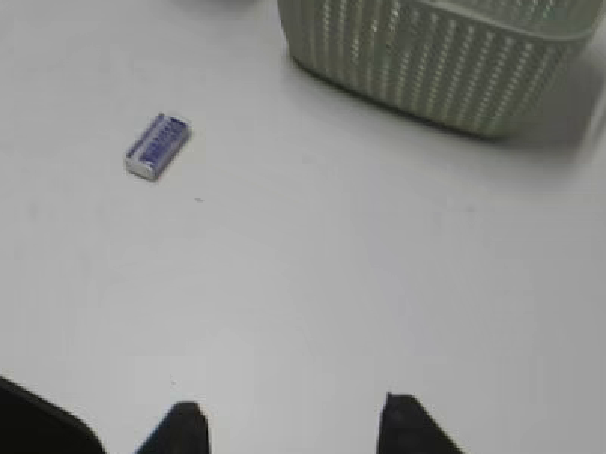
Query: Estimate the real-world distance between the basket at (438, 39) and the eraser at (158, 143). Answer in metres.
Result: 0.175 metres.
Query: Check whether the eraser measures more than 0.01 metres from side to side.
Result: Yes.
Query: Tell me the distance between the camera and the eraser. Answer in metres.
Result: 0.452 metres.
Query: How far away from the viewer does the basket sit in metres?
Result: 0.420 metres.
